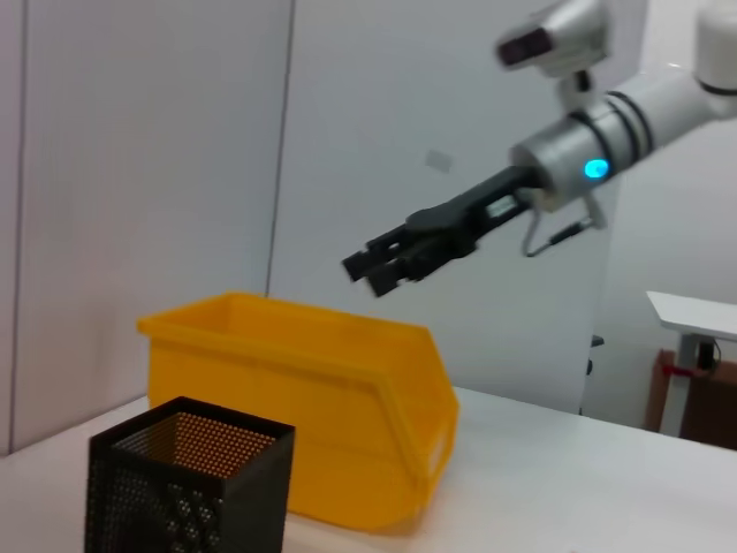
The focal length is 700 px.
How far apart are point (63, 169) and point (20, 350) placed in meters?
0.142

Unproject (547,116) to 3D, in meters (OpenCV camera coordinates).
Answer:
(0.211, -0.184, 0.795)

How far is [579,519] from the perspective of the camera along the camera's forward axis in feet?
1.785

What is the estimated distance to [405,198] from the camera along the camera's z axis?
0.853m

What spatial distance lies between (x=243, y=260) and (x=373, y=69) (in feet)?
0.911

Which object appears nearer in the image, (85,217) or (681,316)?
(85,217)

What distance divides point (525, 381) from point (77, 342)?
505 millimetres

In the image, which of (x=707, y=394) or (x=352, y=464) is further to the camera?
(x=707, y=394)

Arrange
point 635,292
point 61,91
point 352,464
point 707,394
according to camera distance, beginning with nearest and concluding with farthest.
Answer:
point 352,464 < point 61,91 < point 707,394 < point 635,292

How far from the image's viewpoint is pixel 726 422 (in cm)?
218.2

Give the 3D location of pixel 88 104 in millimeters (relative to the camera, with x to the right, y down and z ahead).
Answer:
(-215, -139, 558)

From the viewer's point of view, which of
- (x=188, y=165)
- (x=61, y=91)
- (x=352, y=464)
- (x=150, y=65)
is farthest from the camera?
(x=188, y=165)

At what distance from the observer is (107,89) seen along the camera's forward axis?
57.7cm

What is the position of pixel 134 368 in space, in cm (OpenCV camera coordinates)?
(-21.6, 8.4, 67.2)

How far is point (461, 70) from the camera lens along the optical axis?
2.675 ft

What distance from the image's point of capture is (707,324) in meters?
1.865

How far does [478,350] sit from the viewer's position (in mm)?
852

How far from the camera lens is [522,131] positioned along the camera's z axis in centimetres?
80.5

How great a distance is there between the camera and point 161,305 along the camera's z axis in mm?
696

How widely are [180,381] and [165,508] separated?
19.0cm

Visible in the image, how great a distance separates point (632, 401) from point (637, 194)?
74.6 centimetres

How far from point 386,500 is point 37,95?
14.86 inches

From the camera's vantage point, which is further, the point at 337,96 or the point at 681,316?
the point at 681,316
